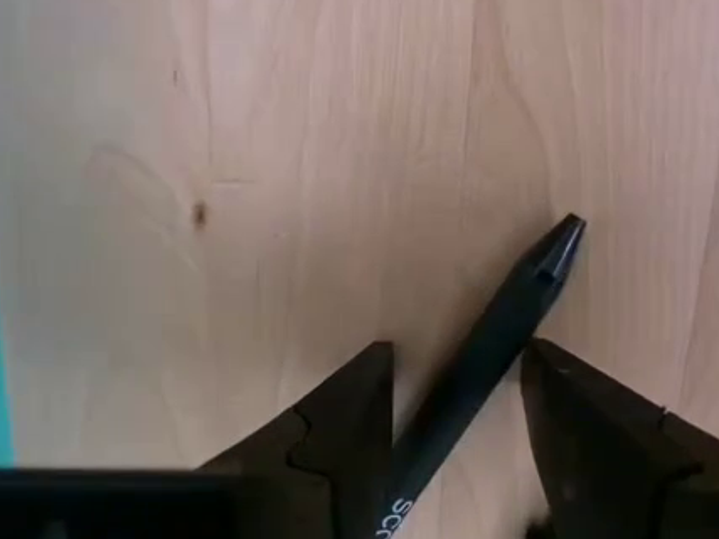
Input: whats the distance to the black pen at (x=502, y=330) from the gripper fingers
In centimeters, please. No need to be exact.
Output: 2 cm.
